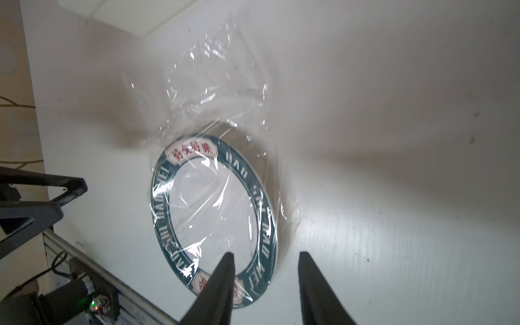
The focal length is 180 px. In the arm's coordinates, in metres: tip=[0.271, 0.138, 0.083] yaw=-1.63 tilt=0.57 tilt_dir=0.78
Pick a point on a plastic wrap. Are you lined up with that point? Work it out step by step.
Plastic wrap: pixel (217, 209)
Where the gripper would land: (299, 213)
Offset right in the picture ≈ -0.092 m
Offset up in the picture ≈ -0.010 m (measured parallel to the ground, though from here the point appears above the landing spot)
Picture right, in the arm's axes = (cos(yaw), sin(yaw)) = (cos(-1.63), sin(-1.63)) = (-0.059, -0.998)
Picture up, in the arm's axes = (-sin(yaw), cos(yaw)) = (0.998, -0.059)
Move = offset right × picture right + offset up × picture up = -0.092 × (-0.059, -0.998) + (-0.010) × (0.998, -0.059) = (-0.005, 0.092) m
New position = tip + move = (0.271, 0.138) + (-0.005, 0.092) = (0.266, 0.230) m
Distance to move = √((-0.005)² + 0.092²) = 0.092 m
Lined up (within 0.02 m)? 0.092 ≥ 0.02, so no
